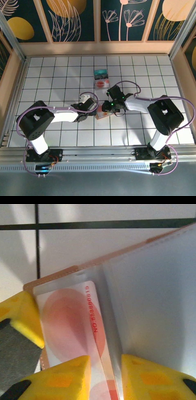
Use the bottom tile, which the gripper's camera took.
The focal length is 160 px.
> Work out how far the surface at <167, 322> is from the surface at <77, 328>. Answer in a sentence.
Measured point to point, the surface at <167, 322> and the surface at <77, 328> are 5.3 centimetres apart.
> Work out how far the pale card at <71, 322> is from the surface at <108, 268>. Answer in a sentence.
Measured point to point, the pale card at <71, 322> and the surface at <108, 268> are 4.1 centimetres apart.
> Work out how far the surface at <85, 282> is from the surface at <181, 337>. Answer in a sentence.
Measured point to point, the surface at <85, 282> and the surface at <181, 337> are 5.9 centimetres apart.
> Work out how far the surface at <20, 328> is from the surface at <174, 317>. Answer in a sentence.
Measured point to point, the surface at <20, 328> and the surface at <174, 317> are 8.3 centimetres apart.
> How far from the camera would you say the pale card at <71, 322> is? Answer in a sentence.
The pale card at <71, 322> has a depth from the camera of 10.3 centimetres.
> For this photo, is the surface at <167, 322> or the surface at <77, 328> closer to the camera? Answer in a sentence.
The surface at <167, 322> and the surface at <77, 328> differ in depth, and the closer of them is the surface at <167, 322>.
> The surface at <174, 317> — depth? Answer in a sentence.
The distance between the lens and the surface at <174, 317> is 7.7 centimetres.
